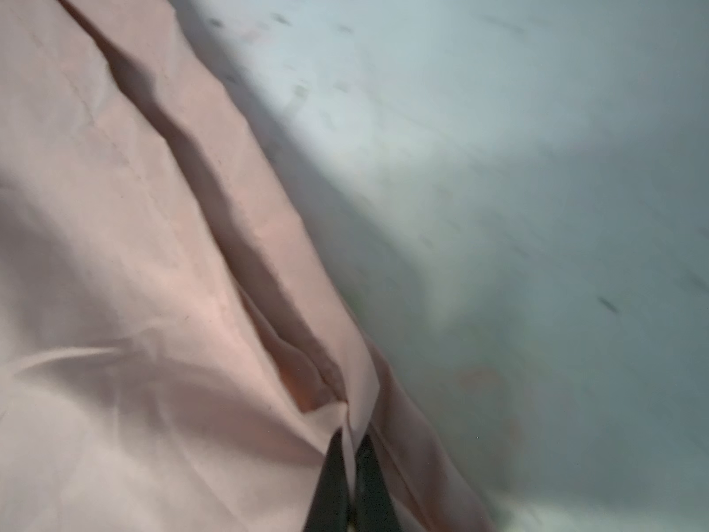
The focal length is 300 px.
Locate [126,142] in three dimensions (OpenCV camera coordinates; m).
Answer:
(-0.081, -0.041, 0.105)

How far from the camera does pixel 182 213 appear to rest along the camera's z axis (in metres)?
0.10

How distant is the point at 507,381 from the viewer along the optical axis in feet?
0.31

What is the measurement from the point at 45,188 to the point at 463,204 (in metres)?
0.15

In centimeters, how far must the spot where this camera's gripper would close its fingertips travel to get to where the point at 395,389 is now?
2.4

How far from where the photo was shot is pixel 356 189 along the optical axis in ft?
0.33

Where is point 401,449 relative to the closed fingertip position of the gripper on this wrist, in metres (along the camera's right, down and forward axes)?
(0.019, 0.004, 0.005)

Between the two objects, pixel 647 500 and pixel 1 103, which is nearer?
pixel 647 500

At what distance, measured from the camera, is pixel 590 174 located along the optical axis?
0.289 feet

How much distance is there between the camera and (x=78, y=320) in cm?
10.5

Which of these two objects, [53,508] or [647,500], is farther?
[53,508]

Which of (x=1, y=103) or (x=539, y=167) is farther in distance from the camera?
(x=1, y=103)

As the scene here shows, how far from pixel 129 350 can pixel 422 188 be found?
0.371 feet

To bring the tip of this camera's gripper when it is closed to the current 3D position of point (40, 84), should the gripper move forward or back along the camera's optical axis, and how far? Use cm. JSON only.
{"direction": "forward", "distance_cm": 1.9}

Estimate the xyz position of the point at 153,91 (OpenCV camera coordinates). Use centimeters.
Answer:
(-7.0, -5.7, 10.5)

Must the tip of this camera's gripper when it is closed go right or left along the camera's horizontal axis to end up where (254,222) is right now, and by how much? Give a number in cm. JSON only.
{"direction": "left", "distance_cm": 3.0}

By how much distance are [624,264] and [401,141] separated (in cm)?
7.2

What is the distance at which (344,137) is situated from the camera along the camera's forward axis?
102mm

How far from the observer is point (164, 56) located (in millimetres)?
104

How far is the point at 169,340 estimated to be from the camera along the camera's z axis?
102 mm

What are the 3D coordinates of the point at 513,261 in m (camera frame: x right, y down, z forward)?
(0.048, -0.001, 0.093)

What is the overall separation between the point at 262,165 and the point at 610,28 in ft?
0.35

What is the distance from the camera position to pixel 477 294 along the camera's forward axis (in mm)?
95

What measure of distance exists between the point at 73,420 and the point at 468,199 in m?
0.15
